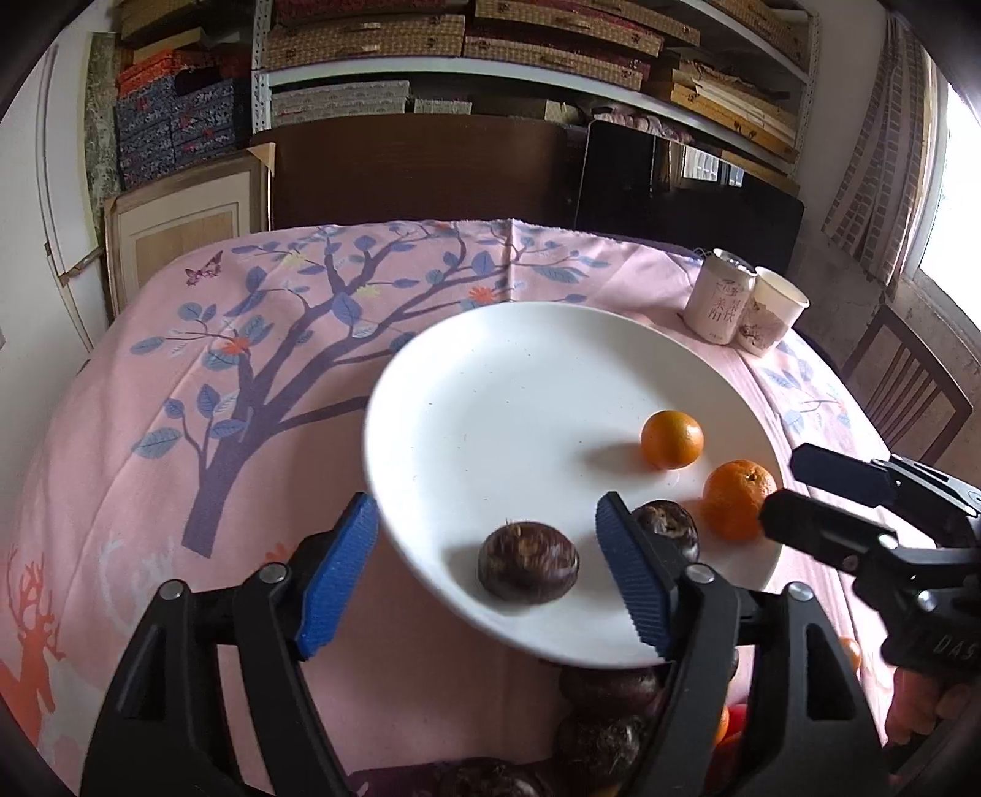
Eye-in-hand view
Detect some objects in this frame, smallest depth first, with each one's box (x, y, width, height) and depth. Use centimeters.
1. brown chestnut: [559, 667, 102, 50], 10.6 cm
2. brown chestnut: [478, 521, 101, 83], 14.3 cm
3. brown chestnut: [632, 500, 68, 63], 16.6 cm
4. white round plate: [364, 302, 416, 366], 23.3 cm
5. paper cup: [736, 267, 73, 89], 29.3 cm

